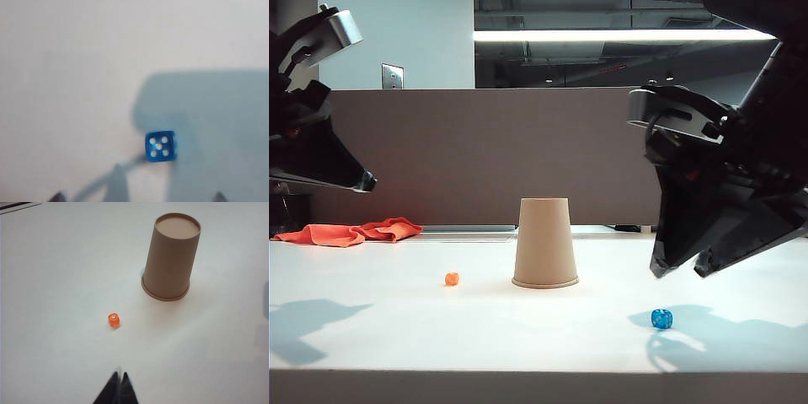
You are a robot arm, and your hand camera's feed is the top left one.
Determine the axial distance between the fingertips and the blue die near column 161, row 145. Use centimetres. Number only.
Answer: 3.6
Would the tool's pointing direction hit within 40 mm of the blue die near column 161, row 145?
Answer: Yes
